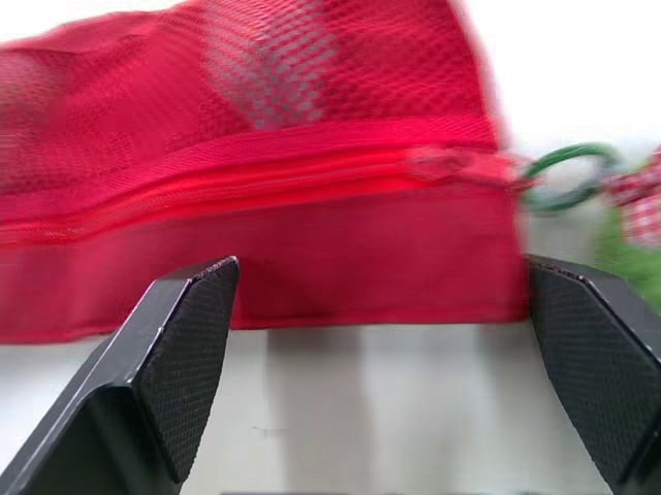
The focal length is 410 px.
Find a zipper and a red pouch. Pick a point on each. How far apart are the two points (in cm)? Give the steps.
Zipper: pixel (334, 175), depth ≈ 9.7 cm
Red pouch: pixel (311, 139), depth ≈ 10.2 cm
Difference in the image plane ≈ 1.1 cm
Depth difference = 10.2 − 9.7 = 0.5 cm
Distance = √(difference in the image plane² + depth difference²) = √(1.1² + 0.5²) = 1.2 cm
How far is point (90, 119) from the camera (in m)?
0.137
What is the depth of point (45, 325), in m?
0.115
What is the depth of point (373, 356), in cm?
10.3
